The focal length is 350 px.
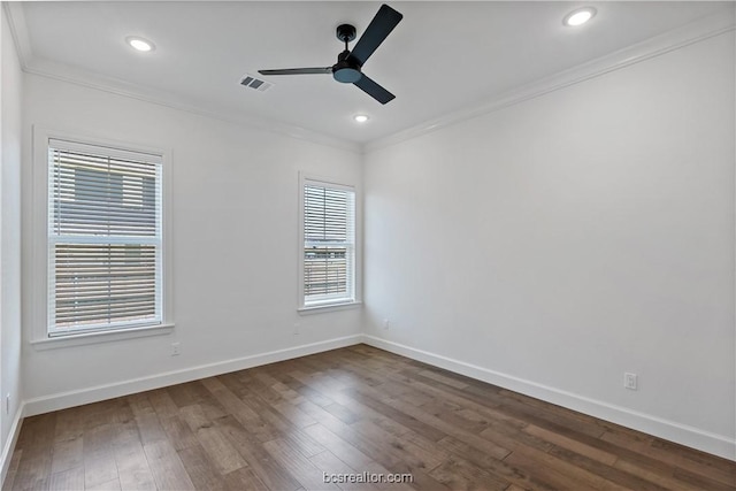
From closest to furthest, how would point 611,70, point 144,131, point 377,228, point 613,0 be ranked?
point 613,0
point 611,70
point 144,131
point 377,228

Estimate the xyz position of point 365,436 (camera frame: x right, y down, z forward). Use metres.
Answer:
(-0.02, 1.40, 2.57)

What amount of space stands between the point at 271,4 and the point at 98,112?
2.07 metres

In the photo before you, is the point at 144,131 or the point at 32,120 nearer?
the point at 32,120

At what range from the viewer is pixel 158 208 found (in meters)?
3.48

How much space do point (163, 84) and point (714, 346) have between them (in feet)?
16.0

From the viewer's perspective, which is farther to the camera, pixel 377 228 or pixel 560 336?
pixel 377 228

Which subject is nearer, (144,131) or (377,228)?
(144,131)

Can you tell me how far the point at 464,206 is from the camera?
389 centimetres

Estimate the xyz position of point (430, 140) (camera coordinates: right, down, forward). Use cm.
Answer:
(76, -126, 424)

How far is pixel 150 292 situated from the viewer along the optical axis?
346cm

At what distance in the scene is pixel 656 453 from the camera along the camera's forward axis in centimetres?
235

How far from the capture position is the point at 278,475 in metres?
2.12

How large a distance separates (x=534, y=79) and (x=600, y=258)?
168cm

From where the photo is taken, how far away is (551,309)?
3.17 meters

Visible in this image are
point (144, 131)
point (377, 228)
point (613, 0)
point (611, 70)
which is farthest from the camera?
point (377, 228)

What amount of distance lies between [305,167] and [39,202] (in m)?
2.61

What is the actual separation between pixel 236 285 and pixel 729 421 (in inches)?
168

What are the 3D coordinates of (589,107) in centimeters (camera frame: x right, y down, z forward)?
(186, -116, 294)

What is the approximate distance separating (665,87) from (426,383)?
10.5 feet

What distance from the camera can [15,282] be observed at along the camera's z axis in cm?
252

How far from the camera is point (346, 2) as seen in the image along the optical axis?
221 cm

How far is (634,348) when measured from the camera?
8.86 feet
